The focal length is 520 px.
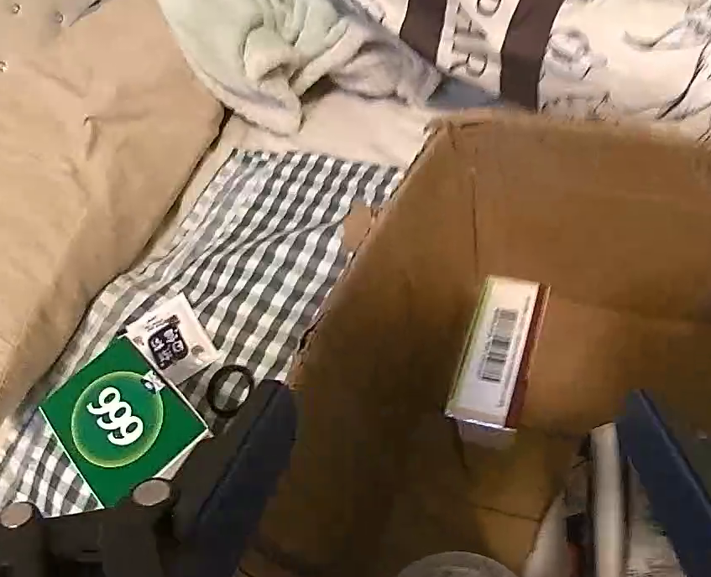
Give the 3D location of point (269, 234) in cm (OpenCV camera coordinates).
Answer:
(-7.5, -4.6, 44.6)

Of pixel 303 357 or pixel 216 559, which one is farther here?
pixel 303 357

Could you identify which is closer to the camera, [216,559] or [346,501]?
[216,559]

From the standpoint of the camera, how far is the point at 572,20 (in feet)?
1.17

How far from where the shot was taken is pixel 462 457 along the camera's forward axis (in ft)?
0.96

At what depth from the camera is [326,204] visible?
459 millimetres

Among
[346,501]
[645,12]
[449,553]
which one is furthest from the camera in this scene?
[645,12]

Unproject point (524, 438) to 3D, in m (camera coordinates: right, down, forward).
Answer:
(0.099, 0.092, 0.293)

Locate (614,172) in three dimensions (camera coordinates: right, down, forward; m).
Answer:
(0.139, -0.063, 0.251)

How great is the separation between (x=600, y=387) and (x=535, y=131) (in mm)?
168

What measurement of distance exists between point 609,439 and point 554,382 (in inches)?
3.76

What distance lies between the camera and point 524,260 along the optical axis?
0.33 meters

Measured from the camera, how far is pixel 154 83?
1.619 ft

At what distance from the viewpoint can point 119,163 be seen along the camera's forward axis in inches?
17.24

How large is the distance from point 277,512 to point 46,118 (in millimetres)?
469

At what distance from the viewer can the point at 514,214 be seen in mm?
306

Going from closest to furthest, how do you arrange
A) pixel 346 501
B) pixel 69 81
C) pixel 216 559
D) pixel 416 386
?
pixel 216 559, pixel 346 501, pixel 416 386, pixel 69 81

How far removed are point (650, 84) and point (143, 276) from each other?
1.501 feet

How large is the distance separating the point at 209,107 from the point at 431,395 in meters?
0.40

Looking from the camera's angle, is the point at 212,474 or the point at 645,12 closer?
the point at 212,474

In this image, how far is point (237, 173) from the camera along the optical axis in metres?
0.51

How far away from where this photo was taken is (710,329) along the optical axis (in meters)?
0.30

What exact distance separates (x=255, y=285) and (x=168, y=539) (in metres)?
0.34
